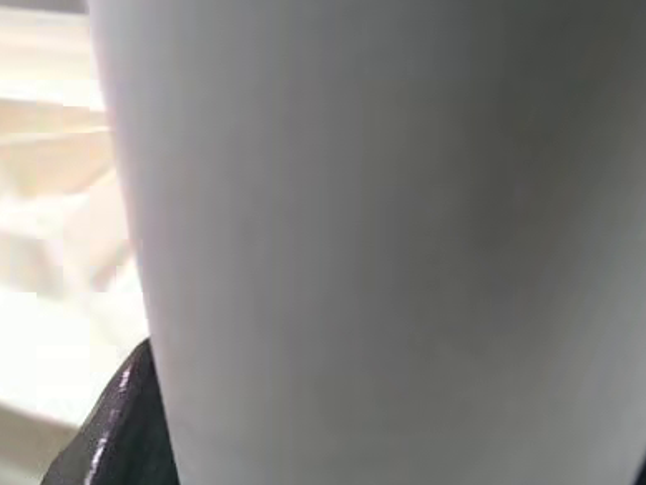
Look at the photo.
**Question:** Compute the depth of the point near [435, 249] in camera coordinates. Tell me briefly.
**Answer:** Estimated at 47 mm.

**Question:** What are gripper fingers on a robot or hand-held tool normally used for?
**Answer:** They are normally used for grasping and holding objects.

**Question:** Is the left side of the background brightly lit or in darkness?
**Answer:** Brightly lit

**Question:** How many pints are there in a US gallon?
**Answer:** Eight pints

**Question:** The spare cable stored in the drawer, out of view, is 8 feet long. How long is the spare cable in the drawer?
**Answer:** The spare cable is 8 feet long.

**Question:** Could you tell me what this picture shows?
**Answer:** A smooth, blurry grey surface fills most of the view, with a bright, washed-out background at the left and a shiny dark tip at the lower left.

